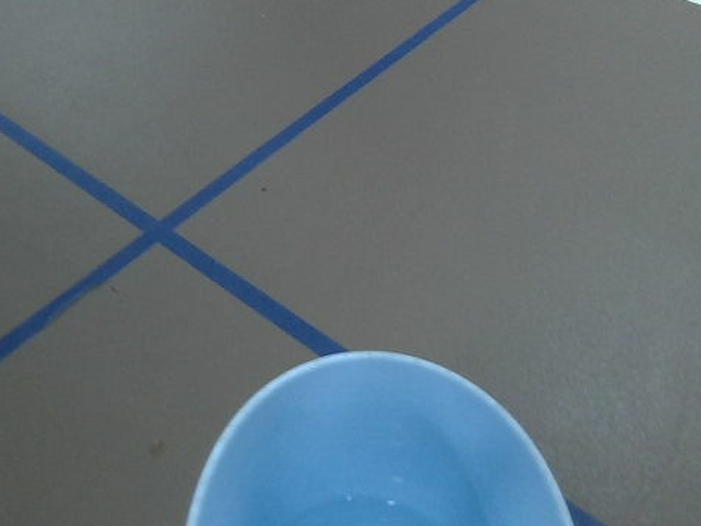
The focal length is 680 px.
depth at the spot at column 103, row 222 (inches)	13.4
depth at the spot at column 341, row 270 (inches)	12.9
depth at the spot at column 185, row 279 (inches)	12.6
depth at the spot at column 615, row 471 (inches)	10.6
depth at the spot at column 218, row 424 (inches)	10.7
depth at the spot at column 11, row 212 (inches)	13.5
